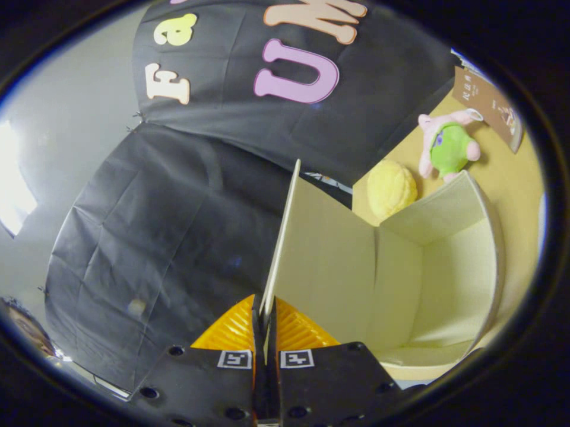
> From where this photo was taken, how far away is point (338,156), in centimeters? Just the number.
84.4
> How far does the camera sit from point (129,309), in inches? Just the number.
17.5
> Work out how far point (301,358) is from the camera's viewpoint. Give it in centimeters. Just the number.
5.8
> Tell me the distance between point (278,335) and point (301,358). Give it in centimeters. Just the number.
2.9
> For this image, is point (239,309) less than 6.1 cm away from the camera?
No
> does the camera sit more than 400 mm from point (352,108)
Yes
